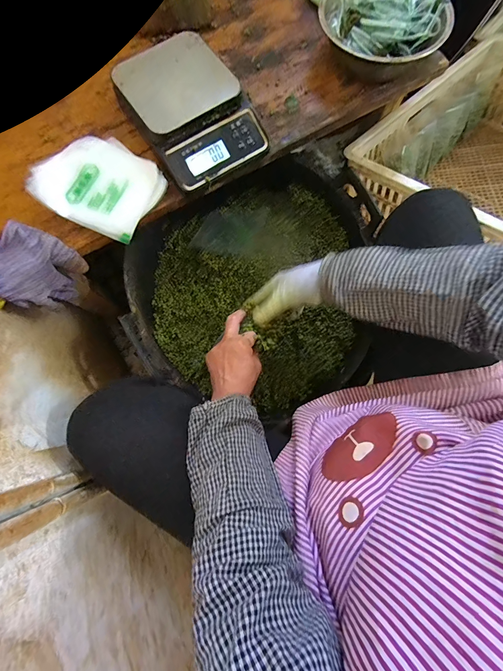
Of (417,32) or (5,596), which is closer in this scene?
(5,596)

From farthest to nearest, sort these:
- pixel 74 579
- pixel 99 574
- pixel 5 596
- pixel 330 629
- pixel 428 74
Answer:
pixel 428 74 > pixel 99 574 > pixel 74 579 > pixel 5 596 > pixel 330 629

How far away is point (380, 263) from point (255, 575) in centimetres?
34.1

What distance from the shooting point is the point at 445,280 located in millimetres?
311

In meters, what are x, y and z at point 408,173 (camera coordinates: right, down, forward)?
(0.323, -0.334, 0.632)

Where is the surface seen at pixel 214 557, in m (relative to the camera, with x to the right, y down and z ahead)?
(-0.032, 0.188, 0.260)

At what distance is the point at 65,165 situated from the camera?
42.8cm

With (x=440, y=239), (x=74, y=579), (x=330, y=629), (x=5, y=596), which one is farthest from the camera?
(x=440, y=239)

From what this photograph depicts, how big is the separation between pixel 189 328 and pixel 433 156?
645mm

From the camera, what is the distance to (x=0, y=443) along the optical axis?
12.92 inches

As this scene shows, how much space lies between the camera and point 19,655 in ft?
0.76

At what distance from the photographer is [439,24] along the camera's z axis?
444mm

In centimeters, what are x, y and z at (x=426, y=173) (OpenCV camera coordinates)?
(39.0, -36.2, 68.5)

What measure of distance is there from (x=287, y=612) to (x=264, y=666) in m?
0.04

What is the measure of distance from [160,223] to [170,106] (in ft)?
0.74

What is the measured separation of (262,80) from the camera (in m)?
0.50

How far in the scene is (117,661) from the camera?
310mm

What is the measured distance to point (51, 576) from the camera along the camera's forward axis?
0.962 feet

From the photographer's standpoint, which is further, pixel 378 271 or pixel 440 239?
pixel 440 239

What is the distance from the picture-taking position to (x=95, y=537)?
0.38 metres

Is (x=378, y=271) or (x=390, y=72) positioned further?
(x=390, y=72)

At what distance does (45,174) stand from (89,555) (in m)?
0.48

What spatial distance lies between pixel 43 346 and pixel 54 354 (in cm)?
2.7
